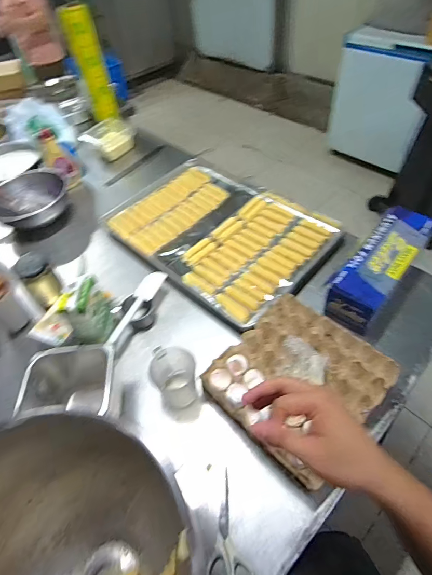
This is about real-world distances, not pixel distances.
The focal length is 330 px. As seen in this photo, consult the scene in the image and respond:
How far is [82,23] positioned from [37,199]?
0.692 metres

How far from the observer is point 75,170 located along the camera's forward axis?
1.244 m

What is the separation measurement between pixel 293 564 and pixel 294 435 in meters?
0.384

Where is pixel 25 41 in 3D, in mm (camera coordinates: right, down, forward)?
(-1192, -1537, 2031)

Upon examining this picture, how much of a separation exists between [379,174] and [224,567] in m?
2.225

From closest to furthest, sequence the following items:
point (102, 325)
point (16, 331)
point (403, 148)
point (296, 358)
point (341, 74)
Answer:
point (296, 358) → point (102, 325) → point (16, 331) → point (403, 148) → point (341, 74)

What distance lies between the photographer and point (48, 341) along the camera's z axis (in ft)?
2.611

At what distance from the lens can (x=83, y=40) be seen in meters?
1.243

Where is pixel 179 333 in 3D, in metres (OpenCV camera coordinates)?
(-0.093, 0.118, 0.868)

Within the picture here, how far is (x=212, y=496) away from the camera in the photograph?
2.081ft

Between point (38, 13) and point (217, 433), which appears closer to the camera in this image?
point (217, 433)

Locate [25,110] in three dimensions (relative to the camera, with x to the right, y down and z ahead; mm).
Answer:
(-846, -789, 1456)

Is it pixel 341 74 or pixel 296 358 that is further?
pixel 341 74

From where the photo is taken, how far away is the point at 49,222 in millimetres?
1161

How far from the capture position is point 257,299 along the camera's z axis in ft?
2.798

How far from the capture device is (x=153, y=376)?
75.7 cm

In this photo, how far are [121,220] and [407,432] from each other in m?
1.446

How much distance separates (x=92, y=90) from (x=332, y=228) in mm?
1160

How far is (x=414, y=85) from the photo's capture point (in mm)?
1571

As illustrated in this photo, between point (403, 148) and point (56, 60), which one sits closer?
point (403, 148)

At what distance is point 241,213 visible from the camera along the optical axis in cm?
105.7

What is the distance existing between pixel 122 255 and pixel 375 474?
85.1 cm

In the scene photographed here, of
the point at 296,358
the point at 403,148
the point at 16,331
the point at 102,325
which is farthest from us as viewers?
the point at 403,148
